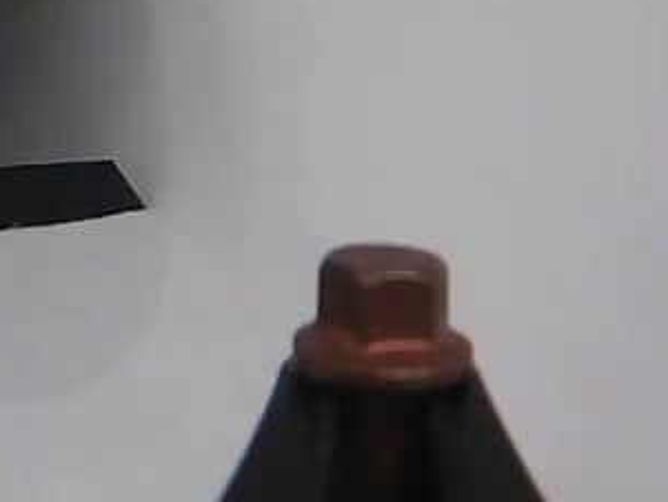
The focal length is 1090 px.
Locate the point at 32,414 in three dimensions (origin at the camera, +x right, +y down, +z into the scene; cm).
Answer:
(-14.6, 7.7, 55.2)

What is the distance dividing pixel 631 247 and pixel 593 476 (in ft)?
0.406

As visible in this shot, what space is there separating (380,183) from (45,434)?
8.68 inches

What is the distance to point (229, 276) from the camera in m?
0.694

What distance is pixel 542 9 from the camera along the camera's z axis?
554 millimetres

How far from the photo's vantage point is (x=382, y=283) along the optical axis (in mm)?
97

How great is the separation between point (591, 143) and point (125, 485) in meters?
0.285

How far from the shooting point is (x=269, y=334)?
26.80 inches

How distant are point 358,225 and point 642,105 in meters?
0.181

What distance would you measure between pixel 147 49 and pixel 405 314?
0.636 meters

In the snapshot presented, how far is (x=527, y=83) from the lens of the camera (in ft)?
1.857

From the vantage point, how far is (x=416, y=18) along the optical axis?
596 millimetres

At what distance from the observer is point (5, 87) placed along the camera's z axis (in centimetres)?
77.9

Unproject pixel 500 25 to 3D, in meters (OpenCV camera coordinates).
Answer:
(0.088, -0.119, 0.568)

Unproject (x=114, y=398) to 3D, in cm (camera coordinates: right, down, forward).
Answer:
(-11.4, 7.6, 59.2)

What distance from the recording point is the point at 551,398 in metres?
0.588

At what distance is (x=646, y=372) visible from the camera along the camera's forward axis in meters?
0.559

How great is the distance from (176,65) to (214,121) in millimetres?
46
